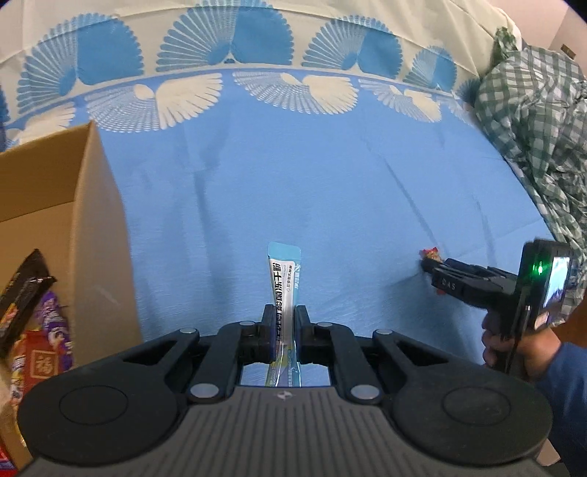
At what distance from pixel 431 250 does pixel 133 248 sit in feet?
1.265

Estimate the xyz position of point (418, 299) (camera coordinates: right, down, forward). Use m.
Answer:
(0.167, 0.069, 0.313)

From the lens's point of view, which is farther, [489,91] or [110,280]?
[489,91]

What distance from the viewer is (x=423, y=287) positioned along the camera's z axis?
323 mm

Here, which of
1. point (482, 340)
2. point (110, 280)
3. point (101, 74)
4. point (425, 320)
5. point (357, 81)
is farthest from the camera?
point (357, 81)

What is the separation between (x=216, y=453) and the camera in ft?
0.128

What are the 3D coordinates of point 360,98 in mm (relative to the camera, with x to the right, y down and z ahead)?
(165, -329, 532)

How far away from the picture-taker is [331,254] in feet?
1.055

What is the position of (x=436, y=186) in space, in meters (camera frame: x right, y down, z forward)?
(0.272, -0.106, 0.434)

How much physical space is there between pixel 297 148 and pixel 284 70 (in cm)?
24.1

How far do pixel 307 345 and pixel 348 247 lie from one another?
0.808 feet

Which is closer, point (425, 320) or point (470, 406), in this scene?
point (470, 406)

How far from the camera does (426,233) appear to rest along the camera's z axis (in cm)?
37.0

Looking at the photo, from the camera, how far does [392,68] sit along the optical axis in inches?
22.13

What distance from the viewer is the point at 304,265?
30.8 cm

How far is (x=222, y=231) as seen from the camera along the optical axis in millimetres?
310

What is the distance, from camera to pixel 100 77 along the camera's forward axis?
34.5cm

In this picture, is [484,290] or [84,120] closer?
[484,290]

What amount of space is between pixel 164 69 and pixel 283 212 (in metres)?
0.376

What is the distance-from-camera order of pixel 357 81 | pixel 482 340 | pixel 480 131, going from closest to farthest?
pixel 482 340 < pixel 357 81 < pixel 480 131

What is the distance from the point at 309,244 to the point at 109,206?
22.6 cm

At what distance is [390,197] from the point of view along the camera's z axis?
392 millimetres

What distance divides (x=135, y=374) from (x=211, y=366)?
2.2cm
